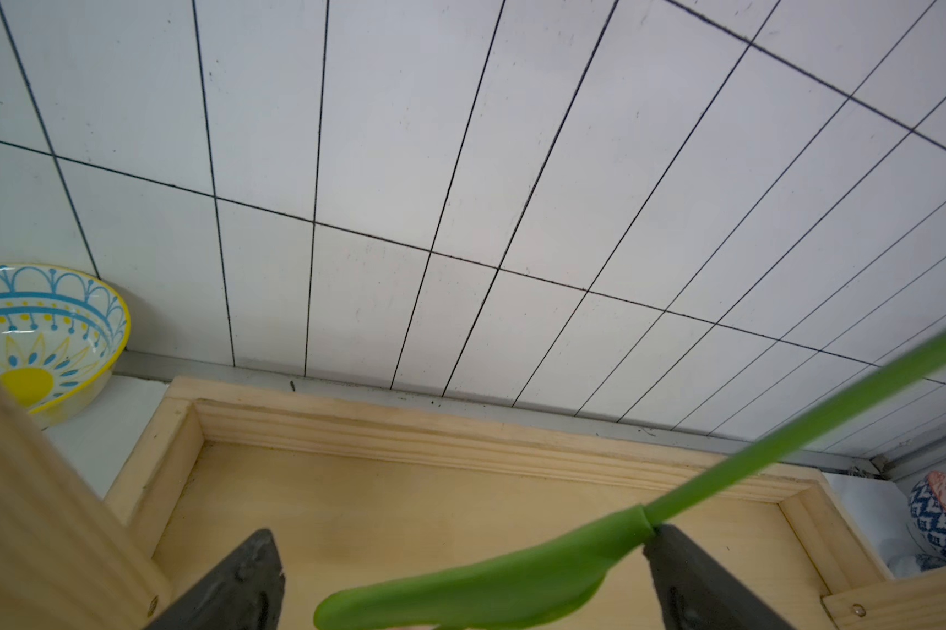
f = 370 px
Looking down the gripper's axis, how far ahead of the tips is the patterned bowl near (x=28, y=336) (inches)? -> roughly 5.7in
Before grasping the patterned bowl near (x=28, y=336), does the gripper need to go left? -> yes
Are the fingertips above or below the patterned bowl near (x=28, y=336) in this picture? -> below
